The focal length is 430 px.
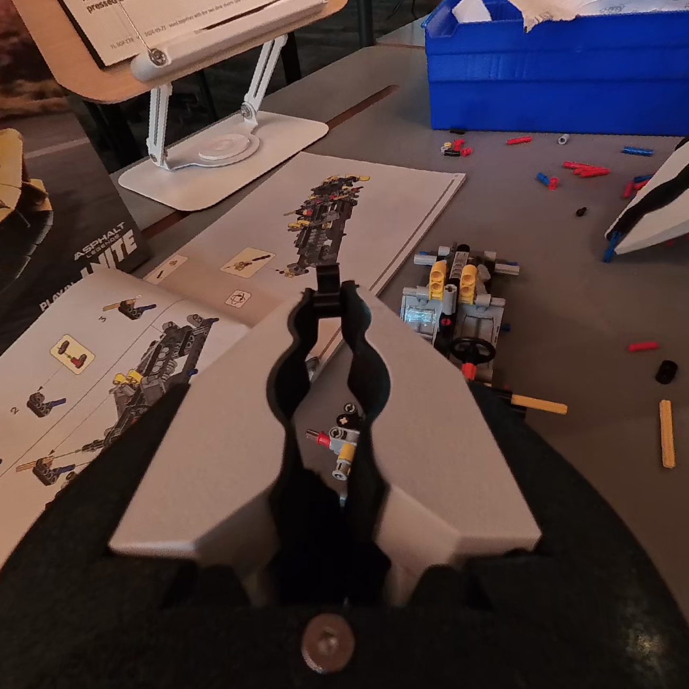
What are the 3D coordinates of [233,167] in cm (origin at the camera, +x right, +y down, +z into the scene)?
(-12.7, -20.1, 48.3)

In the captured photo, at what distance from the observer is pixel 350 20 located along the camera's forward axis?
3574 mm

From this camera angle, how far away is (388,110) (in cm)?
54.7

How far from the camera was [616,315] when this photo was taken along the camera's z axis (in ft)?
0.914

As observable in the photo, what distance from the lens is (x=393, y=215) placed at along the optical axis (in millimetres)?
382

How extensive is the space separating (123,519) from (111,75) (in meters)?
0.375

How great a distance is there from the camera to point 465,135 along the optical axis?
0.475m

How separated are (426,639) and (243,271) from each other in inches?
12.79

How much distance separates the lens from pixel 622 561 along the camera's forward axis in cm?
6.3

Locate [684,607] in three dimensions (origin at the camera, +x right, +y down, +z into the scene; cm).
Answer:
(13.5, 10.4, 17.3)

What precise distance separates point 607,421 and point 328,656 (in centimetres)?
22.7

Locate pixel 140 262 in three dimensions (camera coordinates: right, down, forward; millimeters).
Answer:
(-182, -73, 374)

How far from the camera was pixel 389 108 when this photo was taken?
551 millimetres

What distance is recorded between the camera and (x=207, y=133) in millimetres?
555

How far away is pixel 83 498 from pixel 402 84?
0.673m

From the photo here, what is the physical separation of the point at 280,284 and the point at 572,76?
1.123 feet

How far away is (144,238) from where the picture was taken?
0.409 metres

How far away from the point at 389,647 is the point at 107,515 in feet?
0.154
